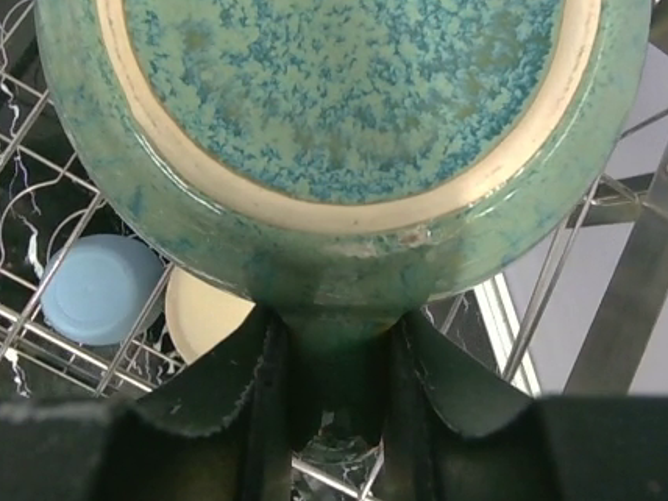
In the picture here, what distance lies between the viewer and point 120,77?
84mm

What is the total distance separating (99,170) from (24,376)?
1.493 ft

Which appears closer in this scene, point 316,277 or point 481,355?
point 316,277

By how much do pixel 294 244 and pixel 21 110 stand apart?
0.486 meters

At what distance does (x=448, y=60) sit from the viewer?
0.085m

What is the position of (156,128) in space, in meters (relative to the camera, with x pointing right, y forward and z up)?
(-0.025, 0.084, 0.017)

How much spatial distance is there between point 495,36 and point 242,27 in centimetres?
3.6

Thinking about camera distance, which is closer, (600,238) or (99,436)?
(99,436)

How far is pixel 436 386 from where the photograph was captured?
82mm

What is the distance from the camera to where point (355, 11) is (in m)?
0.085

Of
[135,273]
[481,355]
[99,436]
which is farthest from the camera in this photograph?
[481,355]

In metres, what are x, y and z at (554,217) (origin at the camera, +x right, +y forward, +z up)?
(0.033, 0.090, 0.005)

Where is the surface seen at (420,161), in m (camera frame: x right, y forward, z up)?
(0.012, 0.085, 0.012)

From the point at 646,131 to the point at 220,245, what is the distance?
36.6 cm

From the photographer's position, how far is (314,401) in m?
0.111

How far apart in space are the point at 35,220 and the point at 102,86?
1.490ft

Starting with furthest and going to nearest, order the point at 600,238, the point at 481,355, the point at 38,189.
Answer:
the point at 481,355 → the point at 38,189 → the point at 600,238

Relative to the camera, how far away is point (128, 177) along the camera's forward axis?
0.290ft

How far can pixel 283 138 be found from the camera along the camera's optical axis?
0.085 meters

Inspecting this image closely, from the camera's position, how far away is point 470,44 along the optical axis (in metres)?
0.085

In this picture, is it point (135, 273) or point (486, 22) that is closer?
point (486, 22)

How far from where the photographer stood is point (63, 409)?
0.035 meters

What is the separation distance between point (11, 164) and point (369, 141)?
0.481 m
